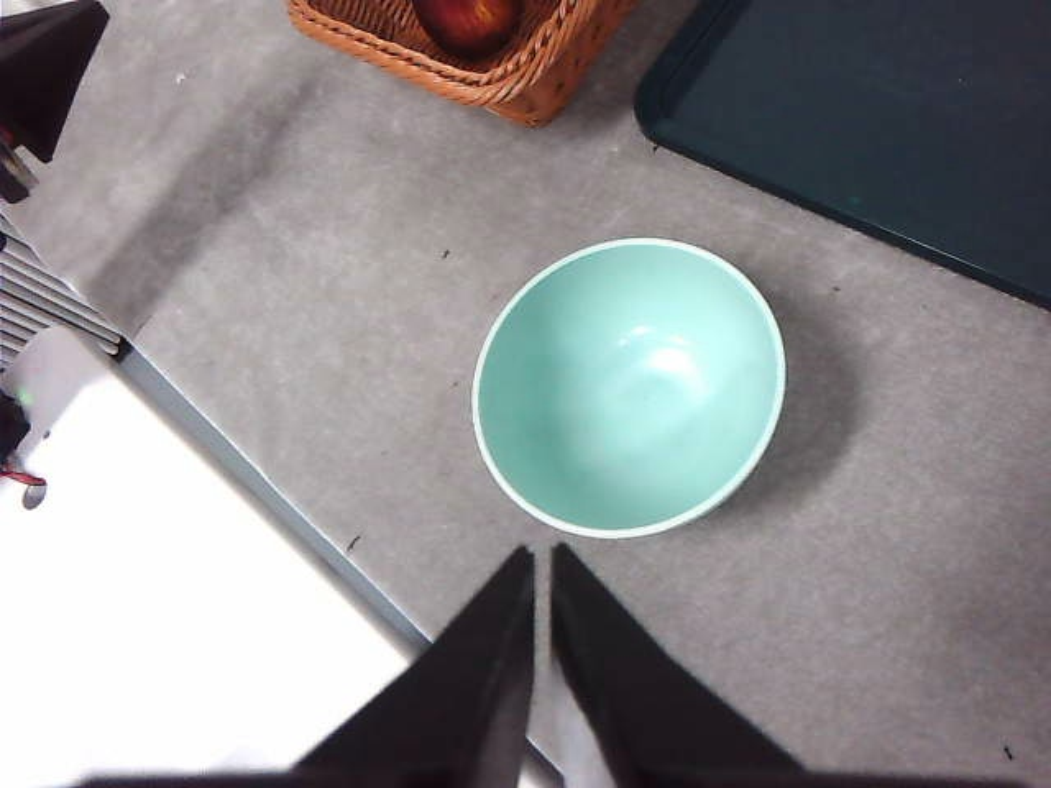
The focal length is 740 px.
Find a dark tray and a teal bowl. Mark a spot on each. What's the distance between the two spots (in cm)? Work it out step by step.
Dark tray: pixel (895, 115), depth ~ 33.1 cm
Teal bowl: pixel (629, 393), depth ~ 33.2 cm
Gap across the image ~ 17.1 cm
Depth gap = 33.2 - 33.1 = 0.1 cm
Straight-line distance = sqrt(gap across the image**2 + depth gap**2) = sqrt(17.1**2 + 0.1**2) = 17.1 cm
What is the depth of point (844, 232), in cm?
32.5
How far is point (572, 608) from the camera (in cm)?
9.7
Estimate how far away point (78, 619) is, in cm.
39.9
